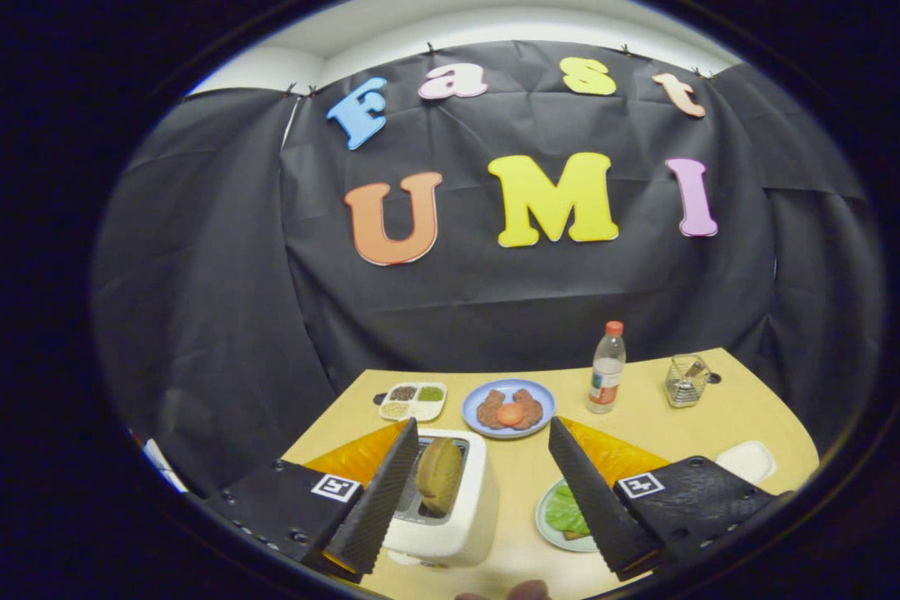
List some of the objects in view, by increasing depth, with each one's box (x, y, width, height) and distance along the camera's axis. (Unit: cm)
1. plastic bottle: [587, 321, 39, 92]; 46.7 cm
2. tomato slice: [496, 403, 27, 24]; 51.9 cm
3. brown meat: [512, 389, 31, 42]; 53.5 cm
4. brown meat: [477, 389, 29, 41]; 54.8 cm
5. white divided tray: [379, 382, 69, 40]; 59.9 cm
6. blue plate: [462, 378, 94, 61]; 63.9 cm
7. yellow letter: [488, 152, 130, 96]; 69.1 cm

